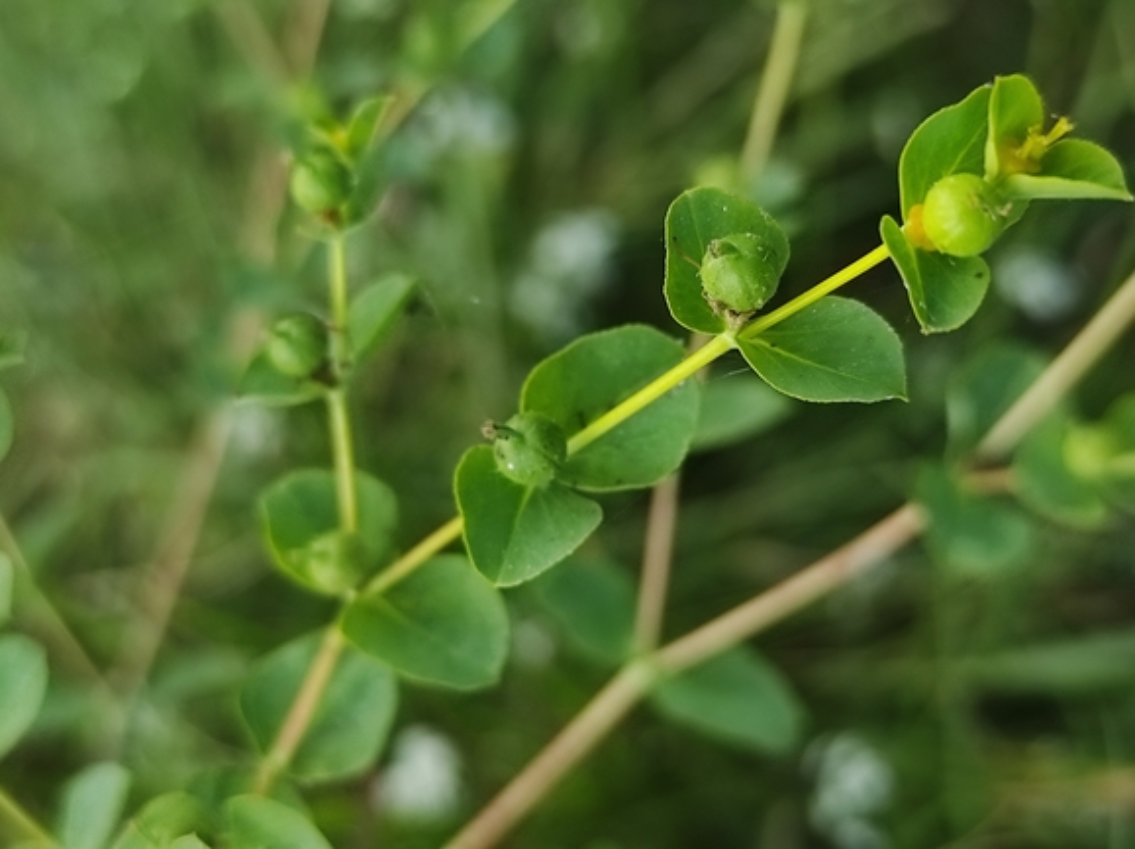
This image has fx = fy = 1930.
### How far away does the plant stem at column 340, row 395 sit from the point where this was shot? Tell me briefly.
It's about 7.6 centimetres away.

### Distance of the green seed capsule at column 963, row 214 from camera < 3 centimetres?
no

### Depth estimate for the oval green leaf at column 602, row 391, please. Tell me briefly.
Its depth is about 7.3 centimetres.

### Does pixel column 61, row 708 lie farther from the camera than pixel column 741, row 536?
no

